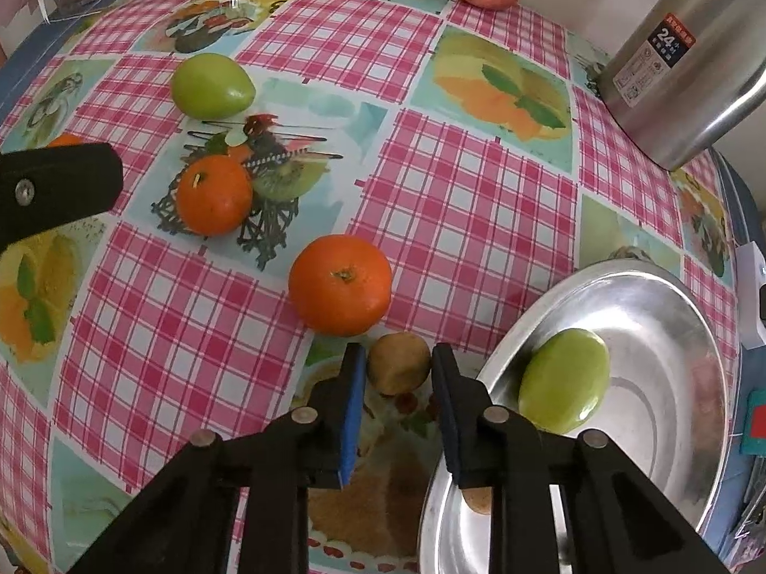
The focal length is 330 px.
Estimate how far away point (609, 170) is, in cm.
19.7
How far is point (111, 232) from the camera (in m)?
0.128
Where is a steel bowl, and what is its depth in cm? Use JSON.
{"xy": [667, 308], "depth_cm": 14.8}
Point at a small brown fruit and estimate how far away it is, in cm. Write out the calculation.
Pixel: (399, 363)
Opposite edges: (399, 331), (399, 395)
Apparent size = 395 − 331 = 64 px
Real size ≈ 2.5 cm
Depth = focal length × real size ÷ apparent size = 330 × 2.5 ÷ 64 = 12.9 cm
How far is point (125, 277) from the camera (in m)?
0.124
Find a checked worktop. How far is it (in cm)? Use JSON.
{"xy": [450, 198], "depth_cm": 16.5}
